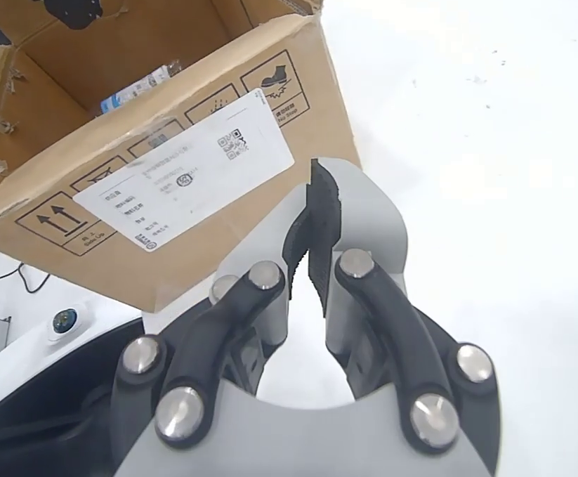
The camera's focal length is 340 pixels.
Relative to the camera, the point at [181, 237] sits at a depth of 266mm.
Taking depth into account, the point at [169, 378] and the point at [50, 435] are 765mm apart.
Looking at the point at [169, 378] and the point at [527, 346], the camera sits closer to the point at [169, 378].
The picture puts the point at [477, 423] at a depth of 64mm.
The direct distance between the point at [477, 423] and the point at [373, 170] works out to 272mm.
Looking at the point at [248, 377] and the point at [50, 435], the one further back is the point at [50, 435].
